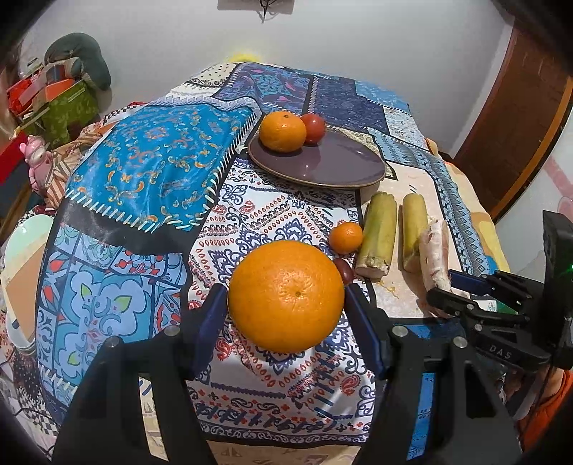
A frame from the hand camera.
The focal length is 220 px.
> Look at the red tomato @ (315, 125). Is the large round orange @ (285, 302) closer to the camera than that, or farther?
closer
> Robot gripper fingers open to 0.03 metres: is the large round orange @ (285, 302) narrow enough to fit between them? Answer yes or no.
no
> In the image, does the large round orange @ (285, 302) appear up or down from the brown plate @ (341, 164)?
down
